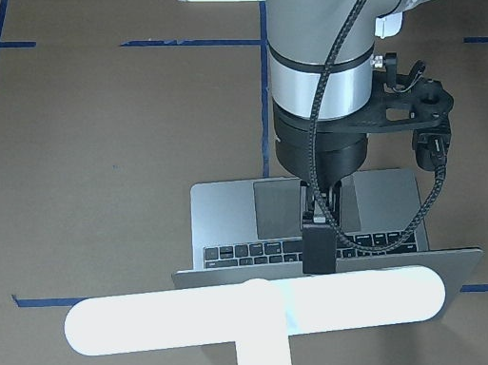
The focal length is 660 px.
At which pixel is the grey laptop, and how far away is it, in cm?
(248, 230), 86.1 cm
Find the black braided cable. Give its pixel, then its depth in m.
(311, 132), 0.483 m
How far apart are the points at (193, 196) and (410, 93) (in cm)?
44.8
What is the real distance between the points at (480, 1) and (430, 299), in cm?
72.3
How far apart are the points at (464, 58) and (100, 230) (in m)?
0.591
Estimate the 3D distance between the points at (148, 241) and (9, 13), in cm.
44.6
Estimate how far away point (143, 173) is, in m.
0.897
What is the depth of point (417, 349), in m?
0.816
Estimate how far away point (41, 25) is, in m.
0.996
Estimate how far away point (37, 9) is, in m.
1.005
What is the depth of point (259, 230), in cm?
86.2
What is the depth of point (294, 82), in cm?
45.3
